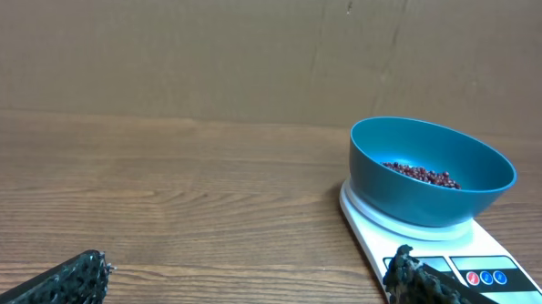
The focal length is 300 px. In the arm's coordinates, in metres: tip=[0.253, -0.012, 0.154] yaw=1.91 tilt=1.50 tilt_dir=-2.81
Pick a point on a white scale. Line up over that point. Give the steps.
White scale: at (457, 248)
Where the gripper would land: below the image
Offset right in the image: about 0.231 m
Offset up in the image: about 0.156 m
Image right, in the arm's axes = (cos(yaw), sin(yaw)) = (cos(1.91), sin(1.91)) = (-0.333, 0.943)
Image up, in the arm's axes = (-sin(yaw), cos(yaw)) = (-0.943, -0.333)
Move = offset right * image right + offset up * image up = 0.231 * (-0.333, 0.943) + 0.156 * (-0.943, -0.333) = (-0.224, 0.166) m
New position = tip + move = (0.253, -0.012) + (-0.224, 0.166) = (0.029, 0.154) m
Distance to move = sqrt((-0.224)^2 + 0.166^2) = 0.279 m
Lined up before moving (within 0.02 m)? 0.279 >= 0.02, so no
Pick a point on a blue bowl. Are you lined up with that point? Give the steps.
Blue bowl: at (405, 140)
Where the gripper would land: below the image
Offset right in the image: about 0.223 m
Offset up in the image: about 0.303 m
Image right, in the arm's axes = (cos(yaw), sin(yaw)) = (cos(1.91), sin(1.91)) = (-0.333, 0.943)
Image up, in the arm's axes = (-sin(yaw), cos(yaw)) = (-0.943, -0.333)
Move = offset right * image right + offset up * image up = 0.223 * (-0.333, 0.943) + 0.303 * (-0.943, -0.333) = (-0.360, 0.109) m
New position = tip + move = (0.253, -0.012) + (-0.360, 0.109) = (-0.107, 0.097) m
Distance to move = sqrt((-0.360)^2 + 0.109^2) = 0.376 m
Lined up (within 0.02 m)? 0.376 >= 0.02, so no
